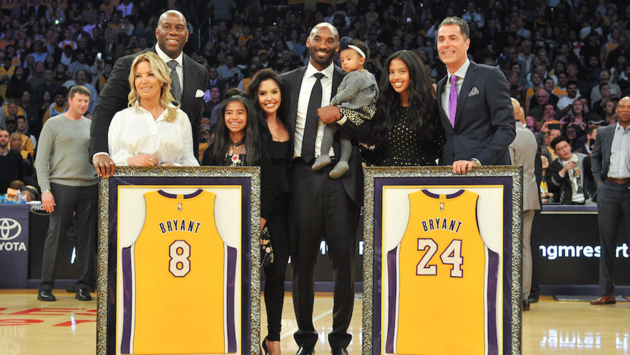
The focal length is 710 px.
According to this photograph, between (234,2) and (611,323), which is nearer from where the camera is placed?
(611,323)

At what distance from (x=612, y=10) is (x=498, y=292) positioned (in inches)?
461

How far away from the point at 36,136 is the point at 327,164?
966cm

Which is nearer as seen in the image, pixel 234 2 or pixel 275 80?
pixel 275 80

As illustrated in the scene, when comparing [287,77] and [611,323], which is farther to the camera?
[611,323]

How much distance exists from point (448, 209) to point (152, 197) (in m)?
1.52

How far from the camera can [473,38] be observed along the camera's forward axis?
13.3 m

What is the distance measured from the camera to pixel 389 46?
13.8 meters

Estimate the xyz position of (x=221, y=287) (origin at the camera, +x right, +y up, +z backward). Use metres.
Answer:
(-0.48, -0.56, -3.62)

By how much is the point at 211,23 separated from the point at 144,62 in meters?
11.9

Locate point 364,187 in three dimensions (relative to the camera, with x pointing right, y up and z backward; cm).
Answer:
(26, -5, -383)

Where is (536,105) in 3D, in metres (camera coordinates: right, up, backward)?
(3.61, 1.17, -11.59)

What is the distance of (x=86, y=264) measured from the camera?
22.3ft

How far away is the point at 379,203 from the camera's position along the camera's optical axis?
367 cm

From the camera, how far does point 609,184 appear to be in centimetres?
684

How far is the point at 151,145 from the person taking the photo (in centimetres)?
379

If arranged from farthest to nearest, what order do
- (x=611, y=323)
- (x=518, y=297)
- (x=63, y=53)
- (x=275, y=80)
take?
1. (x=63, y=53)
2. (x=611, y=323)
3. (x=275, y=80)
4. (x=518, y=297)

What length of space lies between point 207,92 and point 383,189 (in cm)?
967

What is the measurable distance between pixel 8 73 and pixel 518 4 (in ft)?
33.0

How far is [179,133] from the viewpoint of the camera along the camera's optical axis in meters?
3.88

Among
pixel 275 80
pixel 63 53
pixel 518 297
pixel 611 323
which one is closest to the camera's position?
pixel 518 297

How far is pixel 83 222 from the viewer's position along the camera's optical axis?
6.78 metres

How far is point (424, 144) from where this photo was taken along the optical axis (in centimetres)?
400
